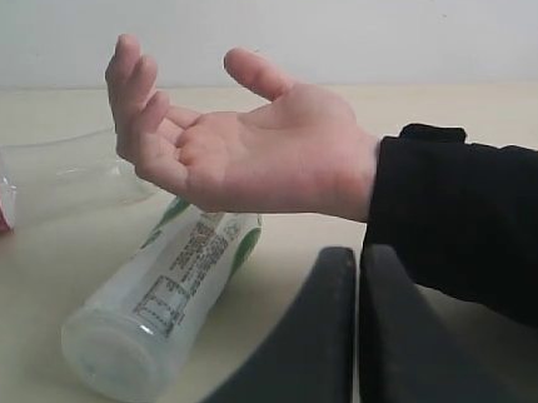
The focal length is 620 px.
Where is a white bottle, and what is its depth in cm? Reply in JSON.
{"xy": [126, 343], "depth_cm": 30.5}
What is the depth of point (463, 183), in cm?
28.1
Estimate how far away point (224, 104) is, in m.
0.661
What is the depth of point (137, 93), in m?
0.303
